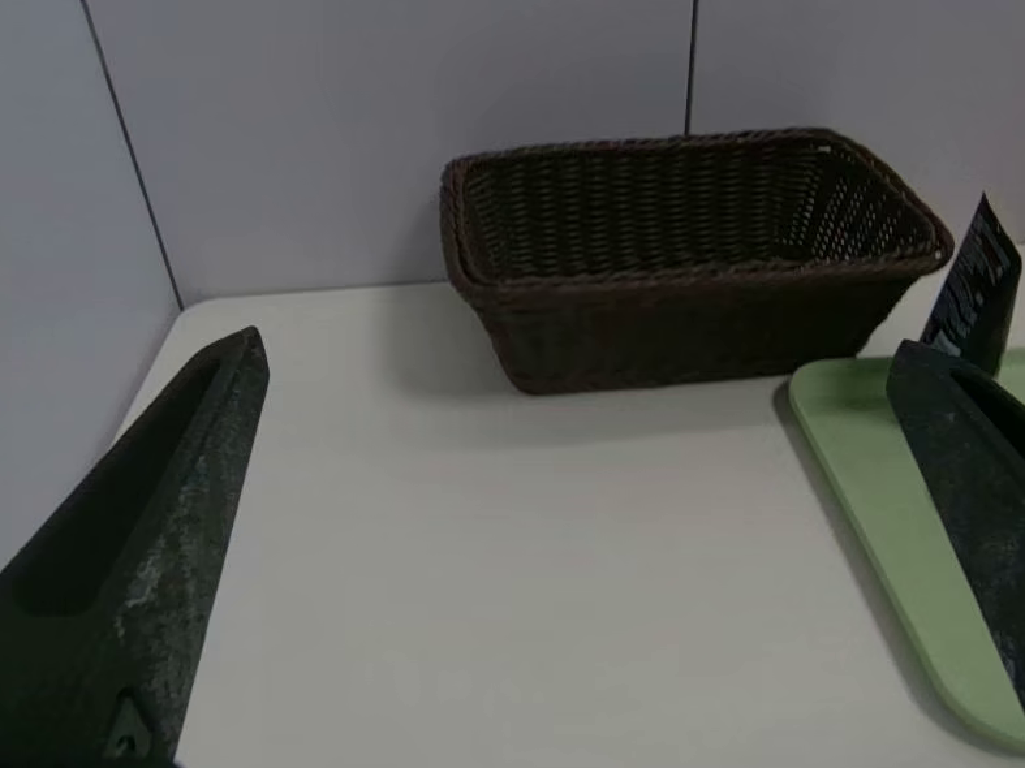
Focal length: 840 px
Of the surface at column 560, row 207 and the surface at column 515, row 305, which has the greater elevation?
the surface at column 515, row 305

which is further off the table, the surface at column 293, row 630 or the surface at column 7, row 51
the surface at column 7, row 51

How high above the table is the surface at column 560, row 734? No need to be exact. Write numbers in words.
zero centimetres

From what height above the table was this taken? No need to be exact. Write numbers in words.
thirty-four centimetres

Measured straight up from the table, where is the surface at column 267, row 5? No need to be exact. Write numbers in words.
twenty-one centimetres

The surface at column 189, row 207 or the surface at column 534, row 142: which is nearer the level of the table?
the surface at column 189, row 207

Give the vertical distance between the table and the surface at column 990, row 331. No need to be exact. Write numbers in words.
nine centimetres

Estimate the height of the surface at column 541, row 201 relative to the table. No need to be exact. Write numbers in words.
seven centimetres

